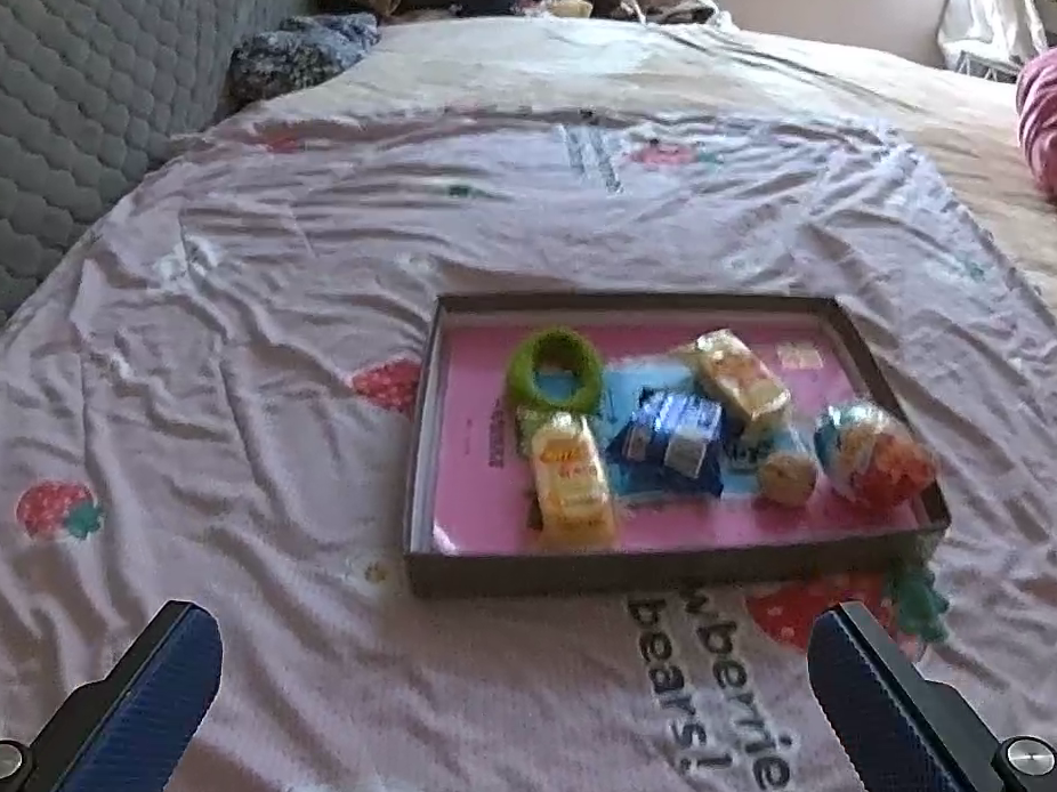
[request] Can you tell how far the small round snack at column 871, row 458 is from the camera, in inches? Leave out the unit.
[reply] 14.2
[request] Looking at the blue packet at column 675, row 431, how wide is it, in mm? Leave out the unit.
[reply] 60
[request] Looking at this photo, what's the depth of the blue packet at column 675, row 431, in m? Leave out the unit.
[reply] 0.403
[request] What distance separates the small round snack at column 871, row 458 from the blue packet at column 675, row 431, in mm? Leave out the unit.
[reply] 116
